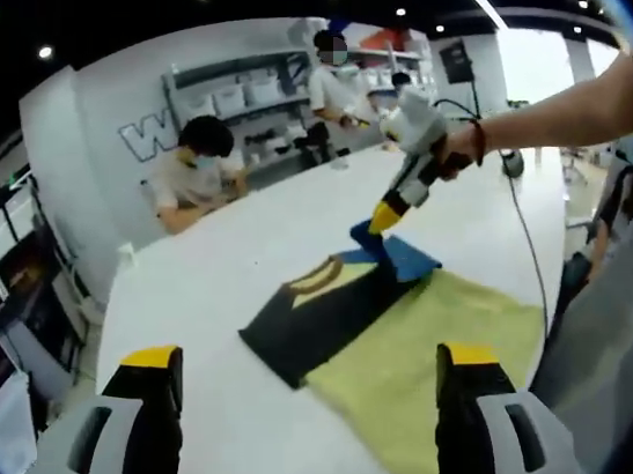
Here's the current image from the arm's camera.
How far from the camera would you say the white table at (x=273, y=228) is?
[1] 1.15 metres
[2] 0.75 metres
2
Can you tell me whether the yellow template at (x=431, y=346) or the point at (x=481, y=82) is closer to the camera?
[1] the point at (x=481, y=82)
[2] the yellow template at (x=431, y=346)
2
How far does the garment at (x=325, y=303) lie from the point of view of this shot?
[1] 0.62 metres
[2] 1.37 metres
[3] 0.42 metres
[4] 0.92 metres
3
